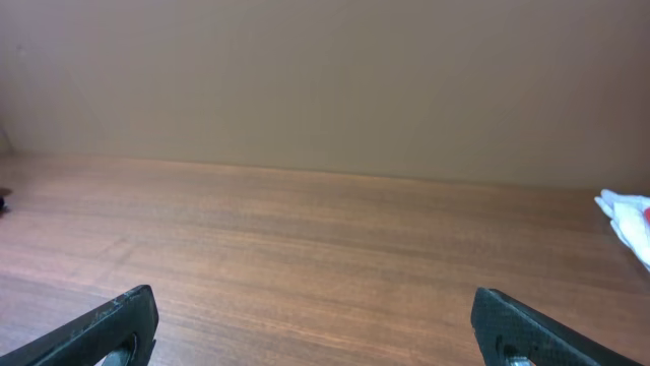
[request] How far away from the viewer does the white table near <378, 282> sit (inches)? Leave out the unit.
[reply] no white table in this image
[request] Give the pixel coordinates of the plain beige wall.
[reply] <325, 70>
